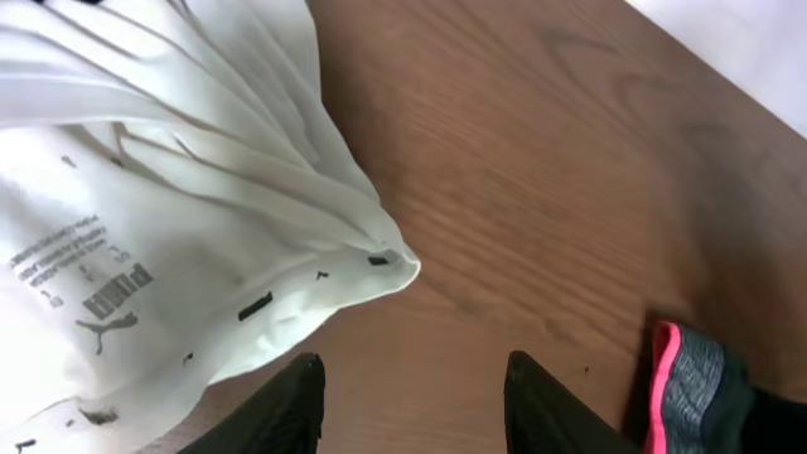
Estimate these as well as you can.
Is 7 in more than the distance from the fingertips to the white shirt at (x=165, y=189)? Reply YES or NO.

YES

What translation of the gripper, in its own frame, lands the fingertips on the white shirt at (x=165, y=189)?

left by 2.7 in, then up by 1.2 in, then forward by 1.5 in

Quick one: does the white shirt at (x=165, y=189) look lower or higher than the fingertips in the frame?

higher

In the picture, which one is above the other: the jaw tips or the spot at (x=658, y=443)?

the jaw tips

